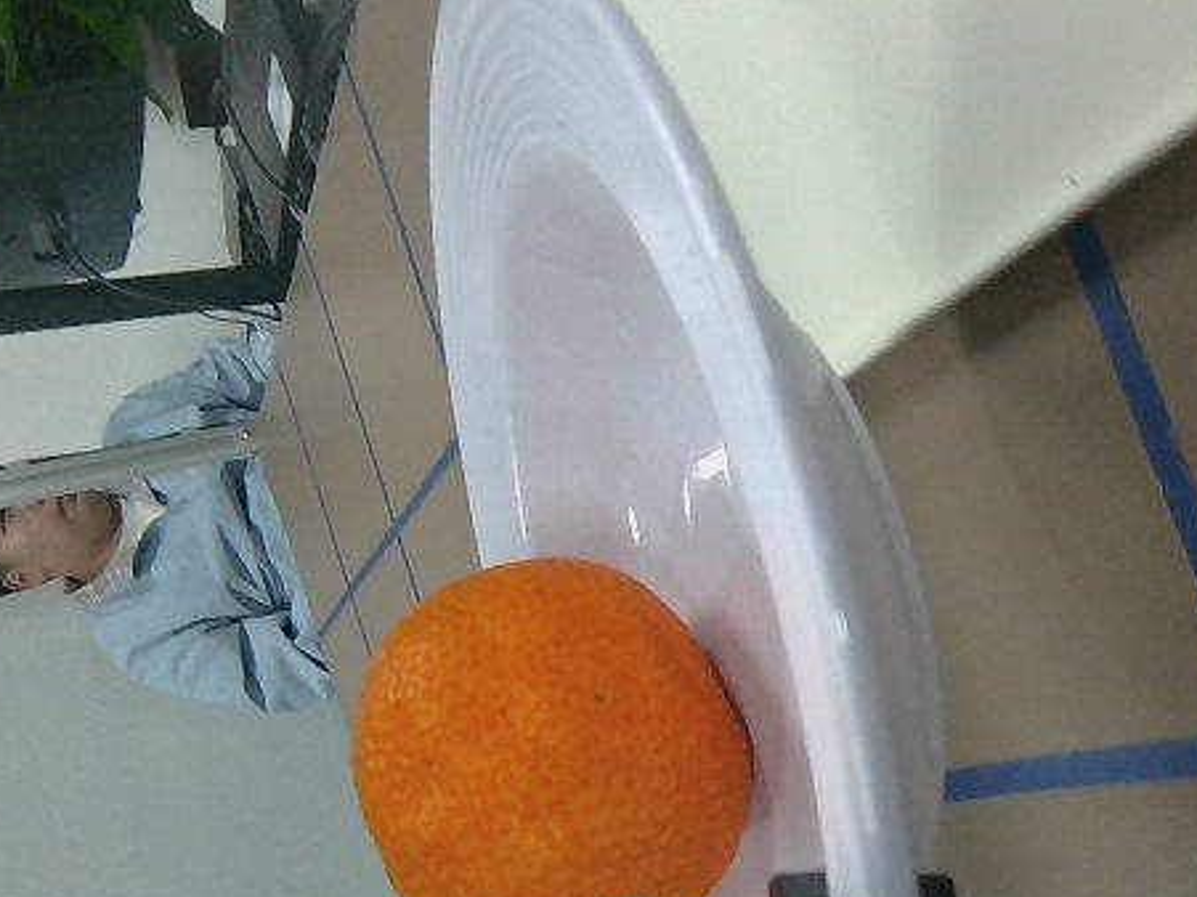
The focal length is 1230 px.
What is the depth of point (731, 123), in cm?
38.8
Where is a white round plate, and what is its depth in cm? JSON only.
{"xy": [654, 428], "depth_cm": 22.3}
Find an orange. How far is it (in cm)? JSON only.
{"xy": [548, 744], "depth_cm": 17.0}
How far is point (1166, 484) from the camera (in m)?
0.278
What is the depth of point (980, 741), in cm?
36.0
